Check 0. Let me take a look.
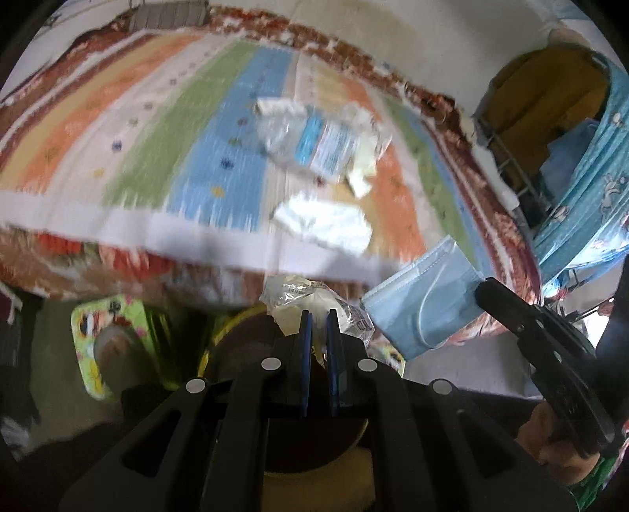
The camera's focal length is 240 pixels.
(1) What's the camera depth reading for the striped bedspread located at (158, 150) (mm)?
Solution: Roughly 264mm.
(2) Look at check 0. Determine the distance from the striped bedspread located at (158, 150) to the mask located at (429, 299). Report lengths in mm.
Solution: Roughly 375mm.
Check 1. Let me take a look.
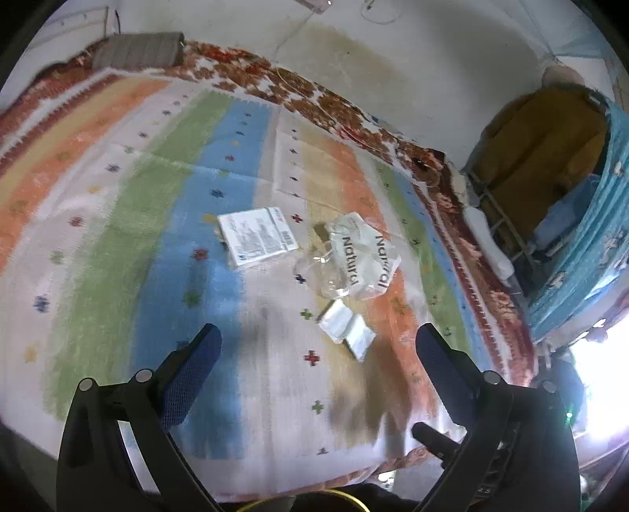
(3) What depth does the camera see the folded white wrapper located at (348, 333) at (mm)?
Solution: Roughly 303mm.
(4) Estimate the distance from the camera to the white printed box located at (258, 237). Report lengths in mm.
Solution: Roughly 304mm.
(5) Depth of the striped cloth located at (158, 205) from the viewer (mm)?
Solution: Roughly 275mm.
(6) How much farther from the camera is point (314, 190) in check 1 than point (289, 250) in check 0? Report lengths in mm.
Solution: 188mm.
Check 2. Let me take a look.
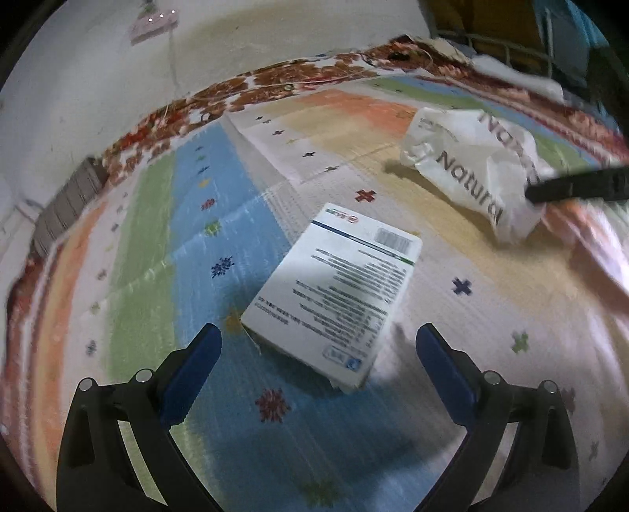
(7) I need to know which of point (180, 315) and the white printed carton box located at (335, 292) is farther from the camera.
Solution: Point (180, 315).
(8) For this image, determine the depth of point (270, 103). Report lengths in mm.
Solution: Roughly 505mm.
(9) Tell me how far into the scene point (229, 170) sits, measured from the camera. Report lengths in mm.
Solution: Roughly 305mm.
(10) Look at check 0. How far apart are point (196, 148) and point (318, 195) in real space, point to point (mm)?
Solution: Roughly 201mm.
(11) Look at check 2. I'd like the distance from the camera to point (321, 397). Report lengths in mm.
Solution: Roughly 117mm.
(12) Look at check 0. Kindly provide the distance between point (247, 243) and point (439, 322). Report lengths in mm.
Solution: Roughly 218mm.
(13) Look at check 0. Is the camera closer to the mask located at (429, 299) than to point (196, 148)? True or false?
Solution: True.
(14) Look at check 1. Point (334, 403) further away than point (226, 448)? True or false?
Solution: True.
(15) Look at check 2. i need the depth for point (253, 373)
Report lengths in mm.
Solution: Roughly 133mm.
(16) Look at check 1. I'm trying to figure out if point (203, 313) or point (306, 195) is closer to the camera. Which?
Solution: Point (203, 313).
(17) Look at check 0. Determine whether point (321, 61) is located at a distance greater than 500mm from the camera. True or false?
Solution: True.
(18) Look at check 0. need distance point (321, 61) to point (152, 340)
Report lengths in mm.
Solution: Roughly 1066mm.
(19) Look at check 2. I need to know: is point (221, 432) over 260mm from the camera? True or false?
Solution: False.
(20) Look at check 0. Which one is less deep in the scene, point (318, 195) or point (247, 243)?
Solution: Point (247, 243).
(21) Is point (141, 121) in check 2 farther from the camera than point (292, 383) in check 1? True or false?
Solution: True.
